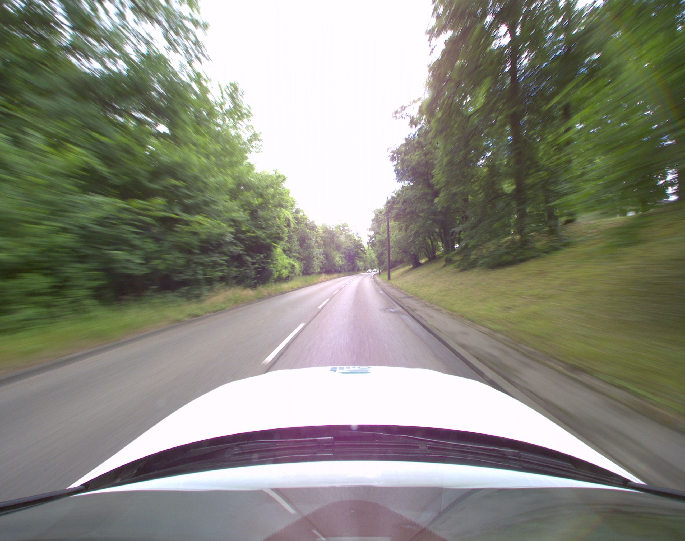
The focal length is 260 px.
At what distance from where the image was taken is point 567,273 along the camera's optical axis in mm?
7251

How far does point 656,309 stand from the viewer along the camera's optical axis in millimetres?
4192

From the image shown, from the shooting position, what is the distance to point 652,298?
178 inches

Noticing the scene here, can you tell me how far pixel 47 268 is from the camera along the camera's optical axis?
5.35 metres

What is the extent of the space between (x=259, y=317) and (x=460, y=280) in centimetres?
930

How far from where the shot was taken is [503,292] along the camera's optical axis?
321 inches

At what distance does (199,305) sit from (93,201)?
4106mm

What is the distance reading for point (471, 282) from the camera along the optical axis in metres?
10.8

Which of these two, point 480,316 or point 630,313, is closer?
point 630,313

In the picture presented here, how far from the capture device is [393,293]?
15.0 metres

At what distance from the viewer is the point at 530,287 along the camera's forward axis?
24.6ft

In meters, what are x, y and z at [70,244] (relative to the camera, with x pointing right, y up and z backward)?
(-5.74, 0.50, -5.32)

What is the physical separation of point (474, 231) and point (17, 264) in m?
15.3

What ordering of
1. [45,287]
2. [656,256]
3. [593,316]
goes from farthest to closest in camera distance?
[656,256] → [45,287] → [593,316]

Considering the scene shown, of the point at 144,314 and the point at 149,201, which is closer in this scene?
the point at 144,314

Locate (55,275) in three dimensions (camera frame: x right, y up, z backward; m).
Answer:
(-6.40, -0.14, -5.61)

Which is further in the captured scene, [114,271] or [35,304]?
[114,271]

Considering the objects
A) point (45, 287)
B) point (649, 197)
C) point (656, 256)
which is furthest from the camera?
point (656, 256)

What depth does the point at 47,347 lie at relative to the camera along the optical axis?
170 inches

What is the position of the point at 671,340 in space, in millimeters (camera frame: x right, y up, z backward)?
(4244, -930, -3356)

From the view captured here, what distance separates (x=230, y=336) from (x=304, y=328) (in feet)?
5.72

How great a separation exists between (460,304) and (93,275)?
10.3 metres

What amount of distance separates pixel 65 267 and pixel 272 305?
660 centimetres
